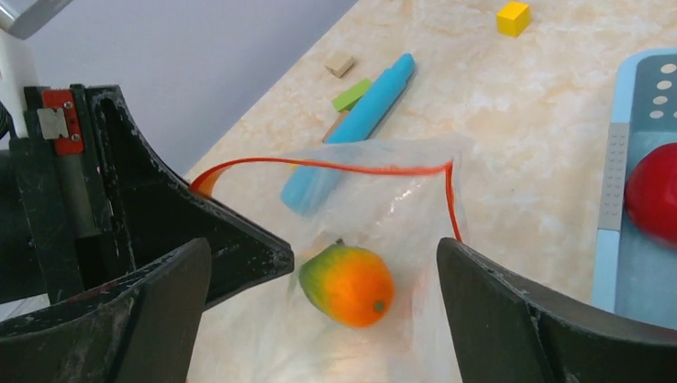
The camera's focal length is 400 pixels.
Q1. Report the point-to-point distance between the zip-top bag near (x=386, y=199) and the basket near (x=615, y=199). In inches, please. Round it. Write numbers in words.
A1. eight inches

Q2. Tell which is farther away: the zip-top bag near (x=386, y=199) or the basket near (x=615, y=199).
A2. the zip-top bag

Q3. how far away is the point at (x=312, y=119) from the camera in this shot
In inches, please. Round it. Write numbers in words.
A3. twenty-one inches

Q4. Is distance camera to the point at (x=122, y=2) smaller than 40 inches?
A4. yes

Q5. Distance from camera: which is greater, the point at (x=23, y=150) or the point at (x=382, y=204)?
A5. the point at (x=382, y=204)

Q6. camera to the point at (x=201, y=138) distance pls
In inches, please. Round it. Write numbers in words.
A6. twenty-six inches

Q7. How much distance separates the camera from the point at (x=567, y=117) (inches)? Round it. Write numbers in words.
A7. fifteen inches

